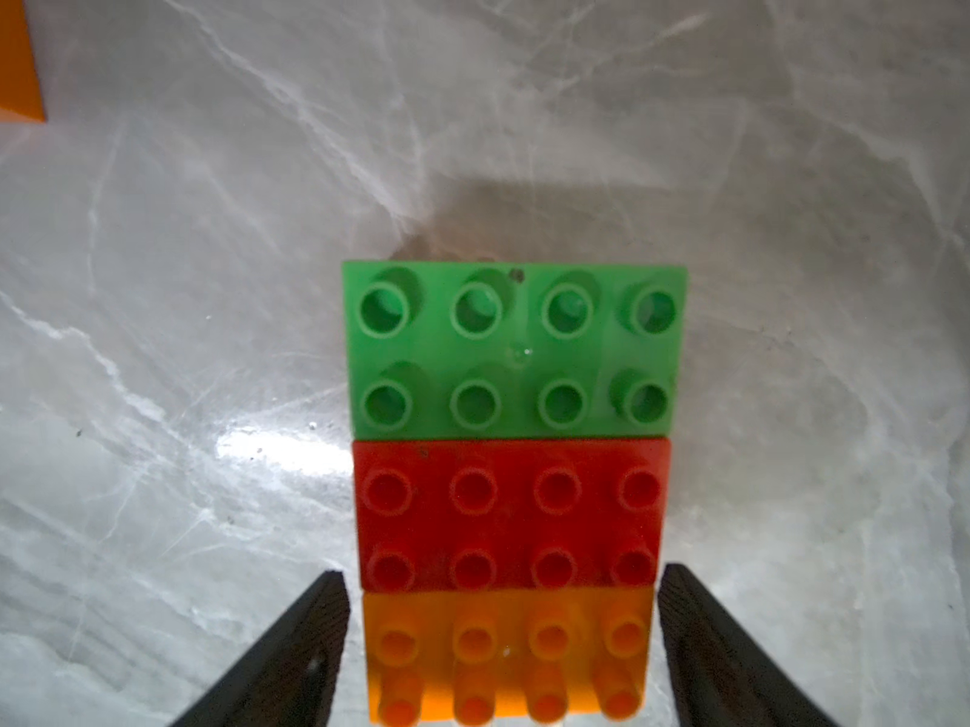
In image coordinates, must the red two-by-four studded plastic brick at (510, 516) move up or down to reach the orange two-by-four studded plastic brick at (507, 655)?
1: up
2: down
Answer:
2
Considering the location of the red two-by-four studded plastic brick at (510, 516), what displacement along the camera's left/right, up/down and forward/back would the green two-by-four studded plastic brick at (515, 349) need to reach it?
1: left: 0.00 m; down: 0.03 m; forward: 0.01 m
2: left: 0.00 m; up: 0.03 m; forward: 0.01 m
Answer:
1
